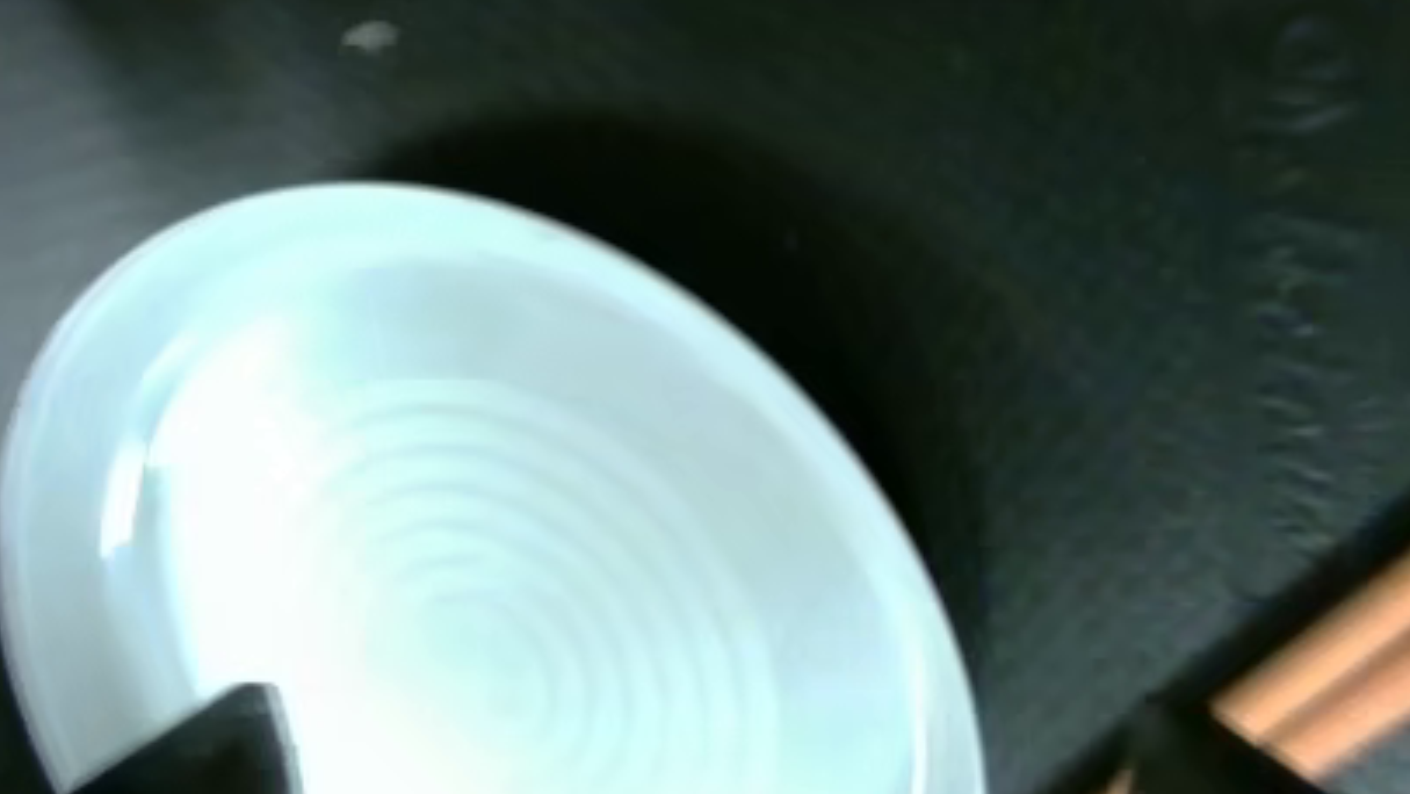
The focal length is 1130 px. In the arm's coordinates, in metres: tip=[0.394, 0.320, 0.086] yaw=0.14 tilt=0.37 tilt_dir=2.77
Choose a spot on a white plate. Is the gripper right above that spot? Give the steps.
White plate: pixel (416, 478)
Where the gripper would land: (876, 417)
Offset right in the picture ≈ -0.084 m
Offset up in the picture ≈ -0.021 m
Picture right, in the arm's axes = (cos(yaw), sin(yaw)) = (cos(0.14), sin(0.14)) = (0.990, 0.140)
Picture up, in the arm's axes = (-sin(yaw), cos(yaw)) = (-0.140, 0.990)
Move = offset right · picture right + offset up · picture up = -0.084 · (0.990, 0.140) + (-0.021) · (-0.140, 0.990) = (-0.080, -0.033) m
Target = tip + move = (0.394, 0.320) + (-0.080, -0.033) = (0.314, 0.287) m
Distance to move = √((-0.080)² + (-0.033)²) = 0.087 m
Lined up (within 0.02 m)? 0.087 ≥ 0.02, so no
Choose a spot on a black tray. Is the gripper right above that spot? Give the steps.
Black tray: pixel (1175, 71)
Where the gripper would land: (876, 417)
Offset right in the picture ≈ 0.039 m
Offset up in the picture ≈ 0.054 m
Picture right, in the arm's axes = (cos(yaw), sin(yaw)) = (cos(0.14), sin(0.14)) = (0.990, 0.140)
Picture up, in the arm's axes = (-sin(yaw), cos(yaw)) = (-0.140, 0.990)
Move = offset right · picture right + offset up · picture up = 0.039 · (0.990, 0.140) + 0.054 · (-0.140, 0.990) = (0.031, 0.059) m
Target = tip + move = (0.394, 0.320) + (0.031, 0.059) = (0.425, 0.379) m
Distance to move = √(0.031² + 0.059²) = 0.067 m
Lined up (within 0.02 m)? 0.067 ≥ 0.02, so no
